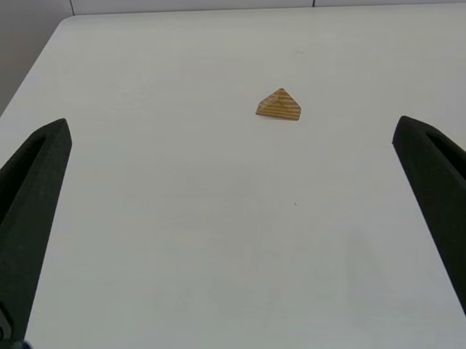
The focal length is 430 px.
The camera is 290 mm above the table.
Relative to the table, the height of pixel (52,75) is 0 mm.
